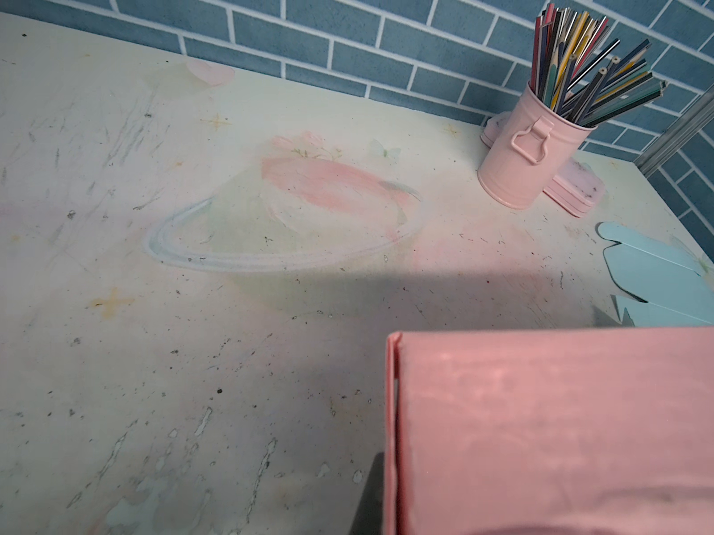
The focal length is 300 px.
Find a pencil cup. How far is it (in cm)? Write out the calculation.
Location: (539, 140)
Opposite edges: (499, 135), (557, 171)
Span in the image = √((557 − 499)² + (171 − 135)²) = 68 px
True span ≈ 8.4 cm
Depth = focal length × true span ÷ span in the image = 300 × 8.4 ÷ 68 = 37.1 cm
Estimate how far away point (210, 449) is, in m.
0.188
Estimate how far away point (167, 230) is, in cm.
25.5
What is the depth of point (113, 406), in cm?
18.5
